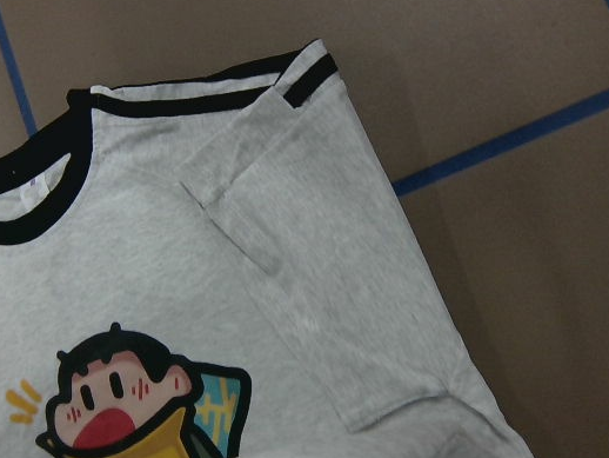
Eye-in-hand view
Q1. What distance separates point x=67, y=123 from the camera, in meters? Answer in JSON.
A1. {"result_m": 0.413}

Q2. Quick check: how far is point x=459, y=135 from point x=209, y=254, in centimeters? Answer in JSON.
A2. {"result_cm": 18.1}

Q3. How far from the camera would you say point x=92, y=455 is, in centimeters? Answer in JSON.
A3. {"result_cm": 39.9}

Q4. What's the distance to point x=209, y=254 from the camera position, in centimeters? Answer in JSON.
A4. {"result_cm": 37.5}

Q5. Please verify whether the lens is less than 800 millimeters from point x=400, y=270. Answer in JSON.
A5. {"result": true}

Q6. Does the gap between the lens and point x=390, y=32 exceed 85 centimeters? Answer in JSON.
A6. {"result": false}

